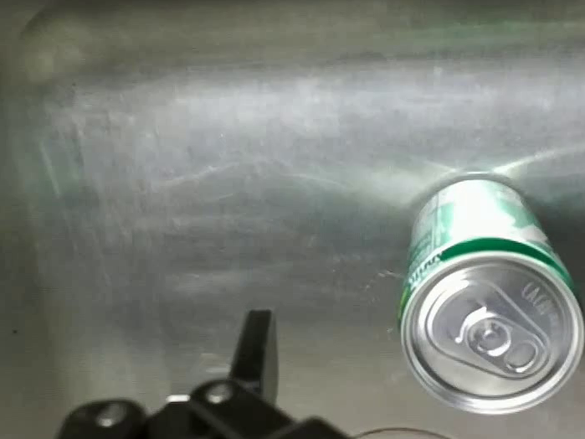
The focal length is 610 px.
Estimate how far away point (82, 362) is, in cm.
31.0
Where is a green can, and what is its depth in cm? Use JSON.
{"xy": [492, 295], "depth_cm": 18.0}
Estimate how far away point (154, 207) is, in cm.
29.3
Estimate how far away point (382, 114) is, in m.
0.265
